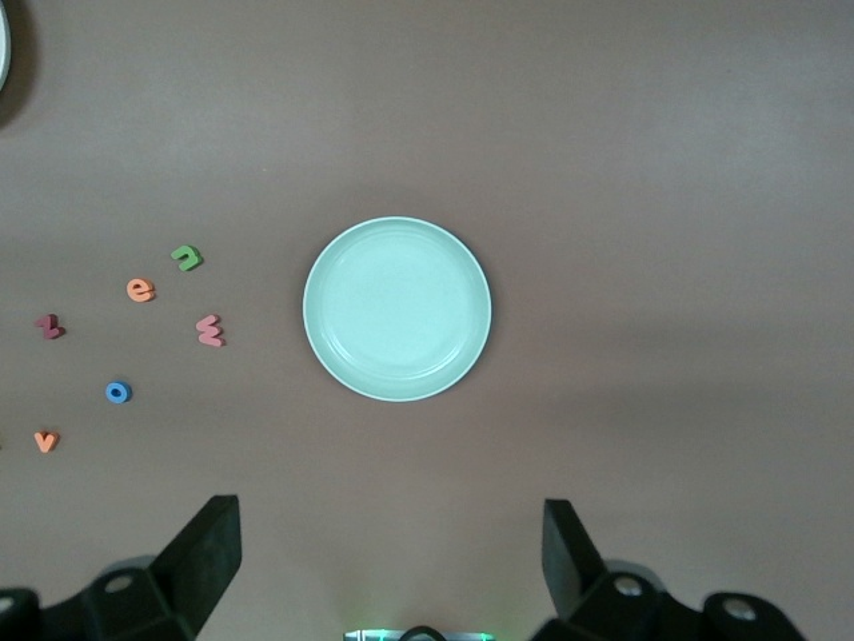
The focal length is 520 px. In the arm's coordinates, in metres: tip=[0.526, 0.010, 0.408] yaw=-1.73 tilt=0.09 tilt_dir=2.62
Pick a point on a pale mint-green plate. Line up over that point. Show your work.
Pale mint-green plate: at (395, 301)
Where the gripper would land: (428, 303)
Error right in the picture ≈ -0.036 m
Error up in the picture ≈ 0.002 m
Picture right, in the arm's axes = (cos(yaw), sin(yaw)) = (cos(-1.73), sin(-1.73)) = (-0.159, -0.987)
Picture up, in the arm's axes = (-sin(yaw), cos(yaw)) = (0.987, -0.159)
Move = error right × picture right + error up × picture up = -0.036 × (-0.159, -0.987) + 0.002 × (0.987, -0.159) = (0.008, 0.035) m
Goal = tip + move = (0.526, 0.010) + (0.008, 0.035) = (0.534, 0.045) m
Length of the move = √(0.008² + 0.035²) = 0.036 m
Already lined up (within 0.02 m)? 0.036 ≥ 0.02, so no
